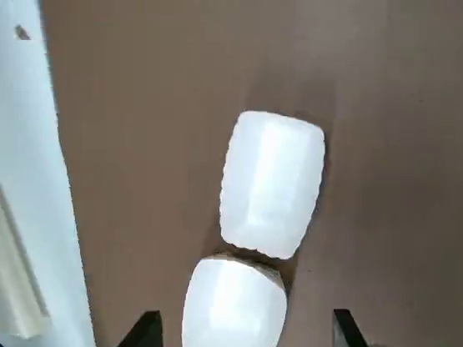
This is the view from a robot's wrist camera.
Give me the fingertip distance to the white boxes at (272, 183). Approx. 14.7 cm
